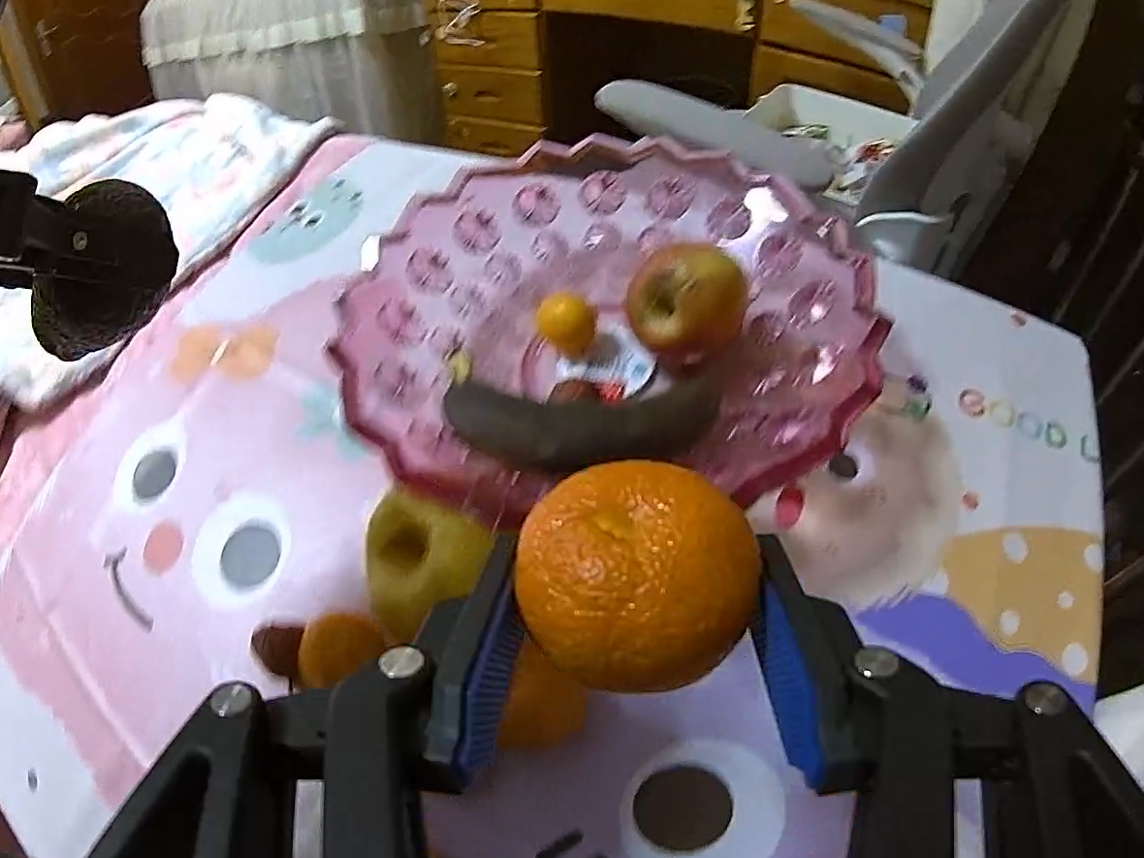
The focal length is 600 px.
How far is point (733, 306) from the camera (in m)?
0.290
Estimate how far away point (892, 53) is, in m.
0.777
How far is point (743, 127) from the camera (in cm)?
48.6
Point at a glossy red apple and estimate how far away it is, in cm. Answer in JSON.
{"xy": [682, 295], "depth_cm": 28.7}
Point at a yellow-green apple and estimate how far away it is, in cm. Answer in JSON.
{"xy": [417, 565], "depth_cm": 20.7}
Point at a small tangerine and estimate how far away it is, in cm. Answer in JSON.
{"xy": [563, 319], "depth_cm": 31.7}
